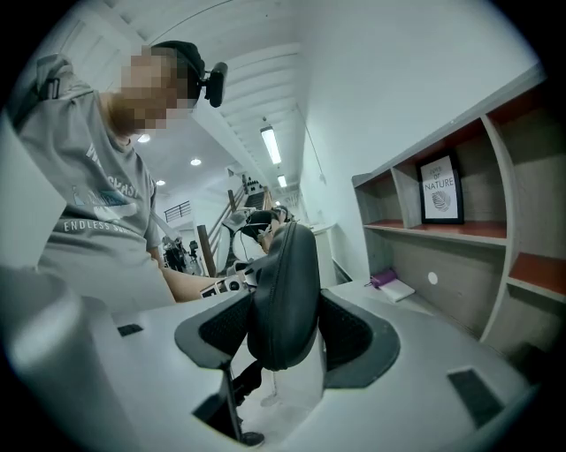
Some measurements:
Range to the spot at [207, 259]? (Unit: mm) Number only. 2791
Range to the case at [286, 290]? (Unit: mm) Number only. 86
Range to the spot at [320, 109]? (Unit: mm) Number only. 981
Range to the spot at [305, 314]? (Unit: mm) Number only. 84
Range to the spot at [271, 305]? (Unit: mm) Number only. 82
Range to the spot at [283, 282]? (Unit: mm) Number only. 88
